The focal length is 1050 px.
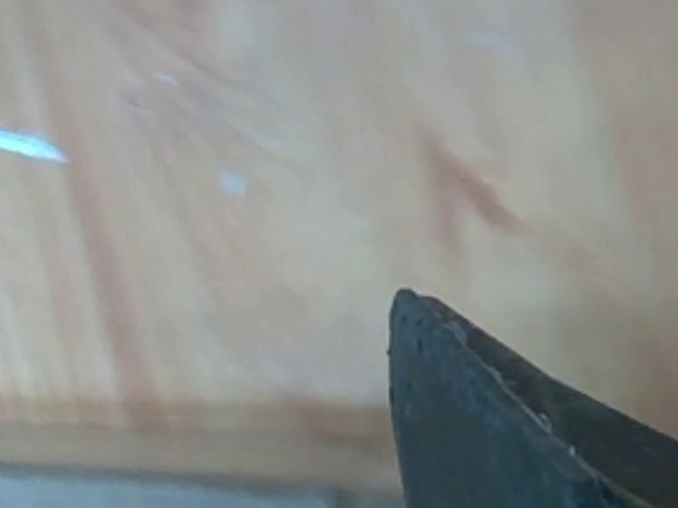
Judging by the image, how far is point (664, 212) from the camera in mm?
187

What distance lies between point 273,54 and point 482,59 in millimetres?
39

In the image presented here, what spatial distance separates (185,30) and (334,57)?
0.03 metres

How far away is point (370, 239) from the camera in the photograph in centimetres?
20.2

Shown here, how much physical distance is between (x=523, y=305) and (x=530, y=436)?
0.337ft

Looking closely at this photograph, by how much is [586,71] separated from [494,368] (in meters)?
0.09

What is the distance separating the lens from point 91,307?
220 mm

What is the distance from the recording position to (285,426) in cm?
21.3

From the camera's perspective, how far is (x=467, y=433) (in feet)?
0.36

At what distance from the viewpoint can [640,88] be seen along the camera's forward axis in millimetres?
185

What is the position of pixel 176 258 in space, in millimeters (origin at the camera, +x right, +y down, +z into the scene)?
(-34, 1, 213)

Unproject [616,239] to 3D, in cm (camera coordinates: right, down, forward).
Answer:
(4.6, -0.3, 19.0)

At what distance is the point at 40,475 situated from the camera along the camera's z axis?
0.20 metres

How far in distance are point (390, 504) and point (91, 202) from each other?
8.7 centimetres

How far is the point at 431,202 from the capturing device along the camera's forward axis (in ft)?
0.65

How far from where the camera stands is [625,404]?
0.20 meters

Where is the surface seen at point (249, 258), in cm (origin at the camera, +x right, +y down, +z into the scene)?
(-1.9, 0.1, 20.9)

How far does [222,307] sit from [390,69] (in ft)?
0.19
